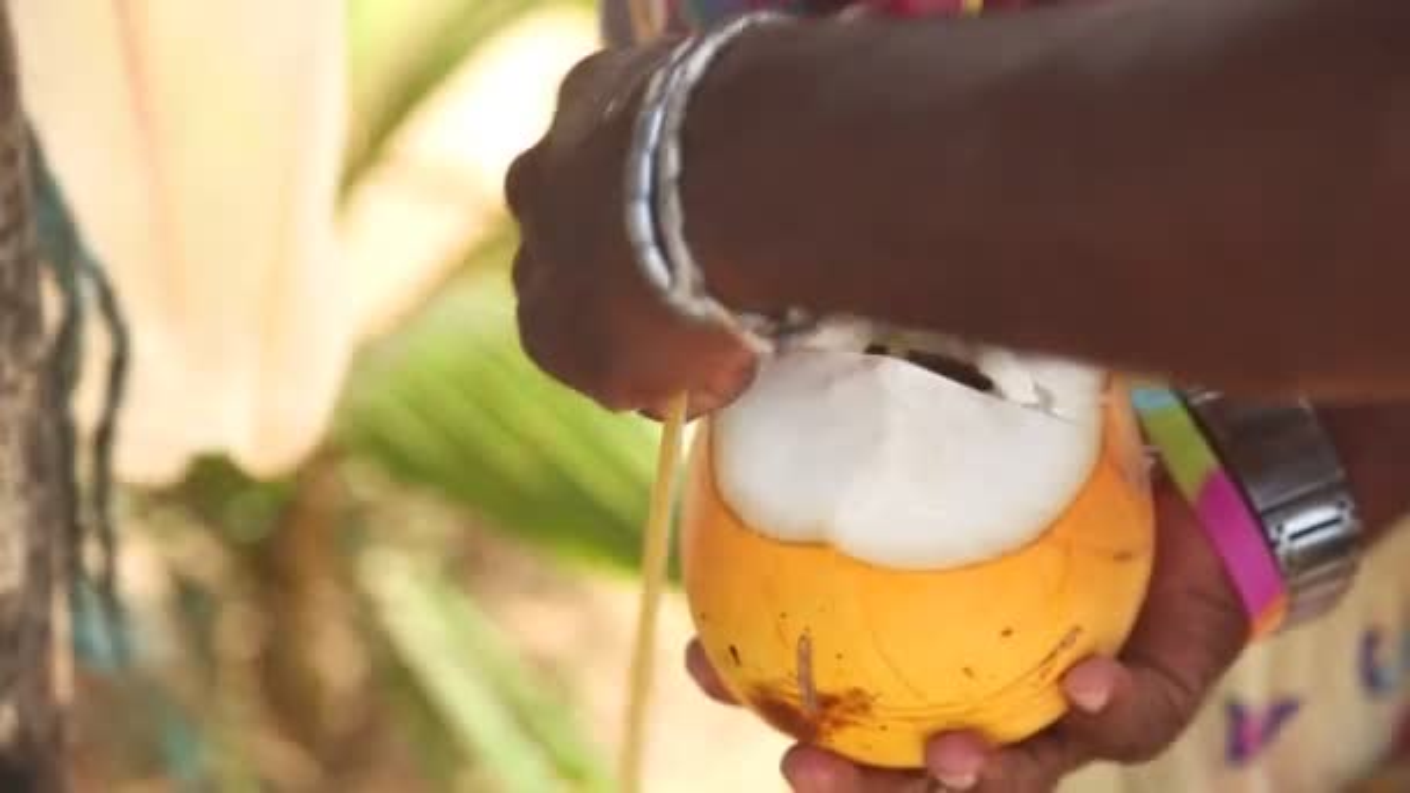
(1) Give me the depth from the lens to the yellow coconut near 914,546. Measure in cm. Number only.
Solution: 86.1
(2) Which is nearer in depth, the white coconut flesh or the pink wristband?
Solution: white coconut flesh
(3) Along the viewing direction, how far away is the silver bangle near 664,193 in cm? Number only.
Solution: 76.3
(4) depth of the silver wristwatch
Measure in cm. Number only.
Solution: 100.3
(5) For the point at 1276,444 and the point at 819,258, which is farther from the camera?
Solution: point at 1276,444
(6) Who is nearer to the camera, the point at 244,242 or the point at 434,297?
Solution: point at 244,242
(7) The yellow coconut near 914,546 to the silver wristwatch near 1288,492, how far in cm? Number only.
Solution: 19.2
